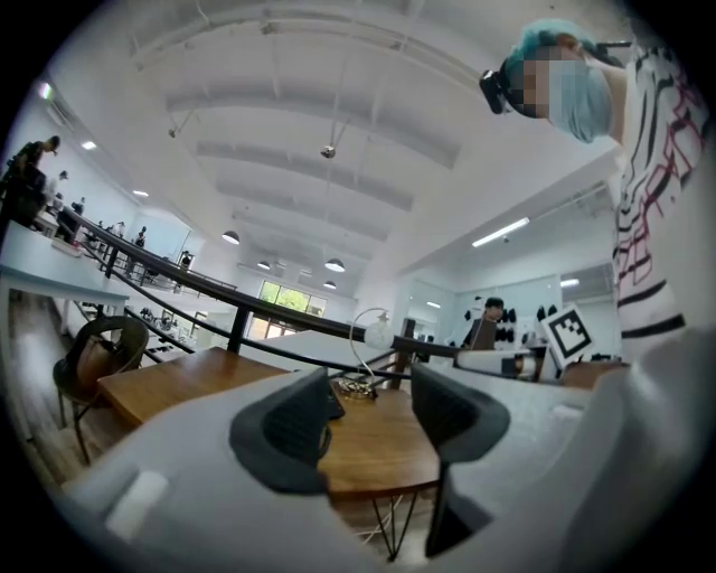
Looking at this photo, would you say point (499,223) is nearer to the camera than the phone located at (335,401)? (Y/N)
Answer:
N.
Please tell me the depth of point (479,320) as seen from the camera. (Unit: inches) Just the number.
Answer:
50.1
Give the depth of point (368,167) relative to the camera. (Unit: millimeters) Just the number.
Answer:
2900
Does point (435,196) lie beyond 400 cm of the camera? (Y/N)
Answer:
N.
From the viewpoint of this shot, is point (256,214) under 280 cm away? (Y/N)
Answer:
N.
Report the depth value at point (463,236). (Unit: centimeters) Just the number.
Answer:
181.6
